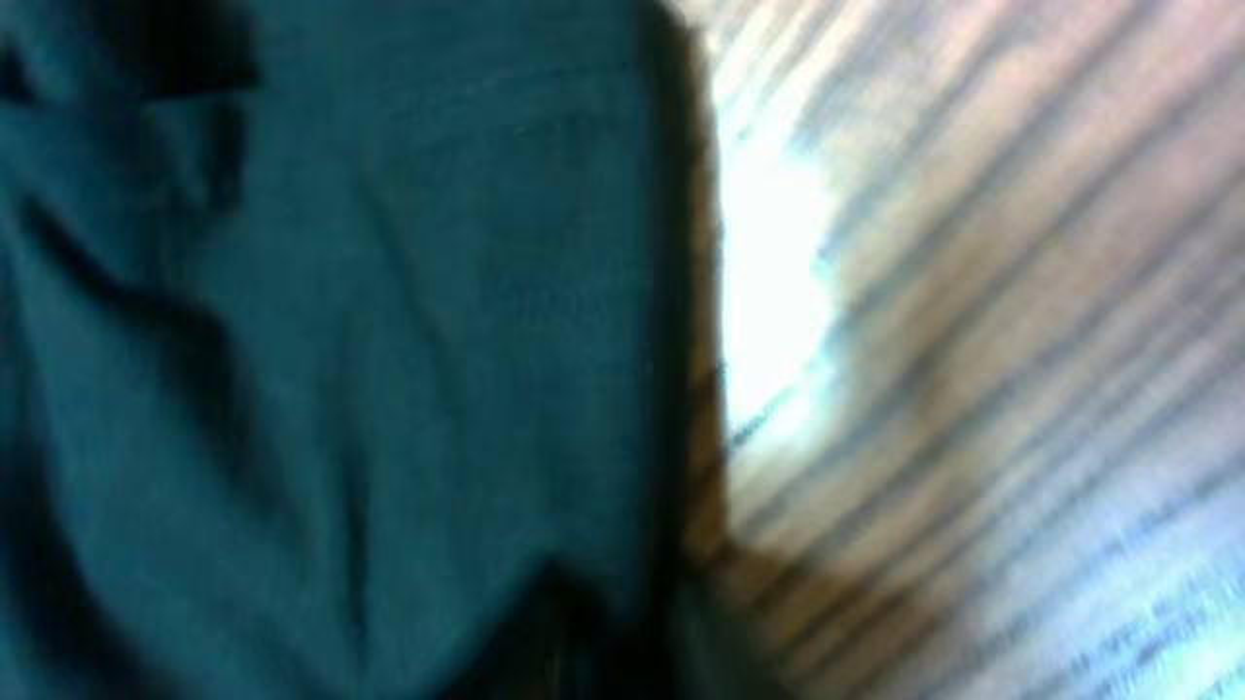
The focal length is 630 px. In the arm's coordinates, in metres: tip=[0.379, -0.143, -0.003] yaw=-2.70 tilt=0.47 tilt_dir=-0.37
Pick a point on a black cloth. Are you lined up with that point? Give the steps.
Black cloth: at (343, 193)
Spot straight below the gripper: (615, 578)
Error right in the image ≈ -0.049 m
Error up in the image ≈ 0.058 m
Image right, in the arm's axes = (cos(yaw), sin(yaw)) = (cos(-2.70), sin(-2.70)) = (-0.904, -0.427)
Image up, in the arm's axes = (-sin(yaw), cos(yaw)) = (0.427, -0.904)
Move = error right × image right + error up × image up = -0.049 × (-0.904, -0.427) + 0.058 × (0.427, -0.904) = (0.069, -0.032) m
Target = tip + move = (0.379, -0.143) + (0.069, -0.032) = (0.448, -0.175) m
Length of the move = √(0.069² + (-0.032)²) = 0.076 m
Lined up (within 0.02 m)? 0.076 ≥ 0.02, so no
